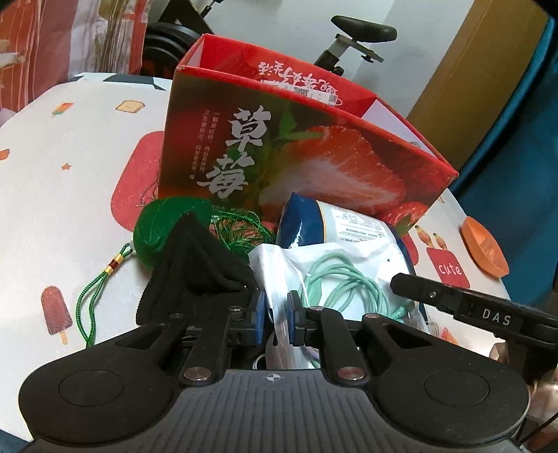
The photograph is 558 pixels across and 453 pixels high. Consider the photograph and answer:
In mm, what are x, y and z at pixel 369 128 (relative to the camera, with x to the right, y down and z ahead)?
(77, -86, 190)

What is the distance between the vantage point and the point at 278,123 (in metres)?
0.18

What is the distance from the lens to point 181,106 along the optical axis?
15.4 cm

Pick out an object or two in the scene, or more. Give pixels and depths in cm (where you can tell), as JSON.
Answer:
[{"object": "blue snack packet", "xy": [349, 220], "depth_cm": 22.8}, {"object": "red strawberry box", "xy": [314, 157], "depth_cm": 20.6}, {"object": "clear plastic bag", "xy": [314, 265]}, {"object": "orange dish", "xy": [483, 247], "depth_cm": 39.4}, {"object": "green tasselled ball", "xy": [157, 223], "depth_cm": 15.2}, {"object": "black cloth", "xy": [195, 258], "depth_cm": 13.4}]

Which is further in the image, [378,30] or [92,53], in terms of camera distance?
[378,30]

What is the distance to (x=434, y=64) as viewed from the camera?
58.9 centimetres

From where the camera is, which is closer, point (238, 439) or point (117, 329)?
point (238, 439)

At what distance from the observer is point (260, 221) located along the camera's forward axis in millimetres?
247

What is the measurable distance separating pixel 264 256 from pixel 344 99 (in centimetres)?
34.6

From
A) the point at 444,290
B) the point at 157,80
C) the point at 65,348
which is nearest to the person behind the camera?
the point at 65,348

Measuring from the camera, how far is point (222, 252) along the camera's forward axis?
13.6 centimetres

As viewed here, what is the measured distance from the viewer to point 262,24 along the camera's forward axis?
0.87 meters

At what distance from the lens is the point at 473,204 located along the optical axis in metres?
0.57

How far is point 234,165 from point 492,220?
2.143 feet

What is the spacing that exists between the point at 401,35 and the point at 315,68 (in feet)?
2.76

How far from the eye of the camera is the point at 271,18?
84.7cm

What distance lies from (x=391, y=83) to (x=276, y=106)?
36.44 inches

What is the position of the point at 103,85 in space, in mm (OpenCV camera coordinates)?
(-317, -276, 343)
